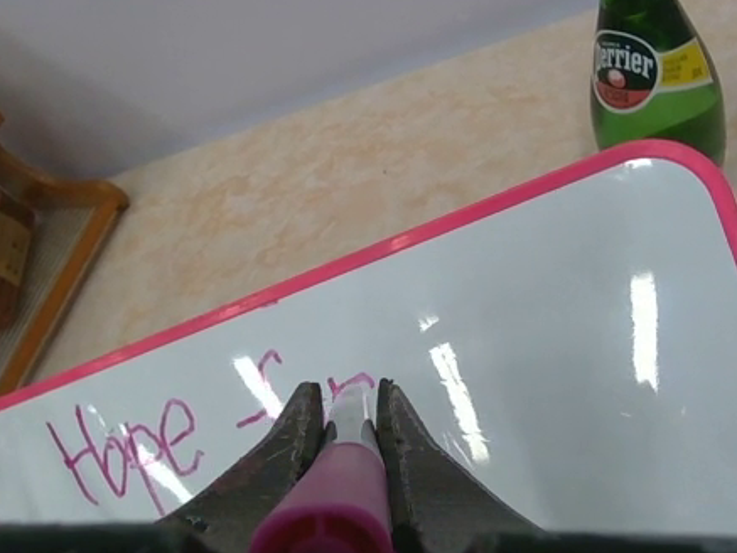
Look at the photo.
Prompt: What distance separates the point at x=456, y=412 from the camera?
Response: Approximately 23.2 cm

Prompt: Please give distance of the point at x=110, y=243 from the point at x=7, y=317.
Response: Approximately 12.9 cm

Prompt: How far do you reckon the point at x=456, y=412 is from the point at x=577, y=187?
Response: Approximately 8.7 cm

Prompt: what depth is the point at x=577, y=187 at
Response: Approximately 21.6 cm

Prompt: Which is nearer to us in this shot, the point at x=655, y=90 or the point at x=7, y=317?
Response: The point at x=655, y=90

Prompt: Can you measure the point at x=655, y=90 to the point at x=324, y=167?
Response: Approximately 32.8 cm

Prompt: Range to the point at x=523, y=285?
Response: Approximately 22.2 cm

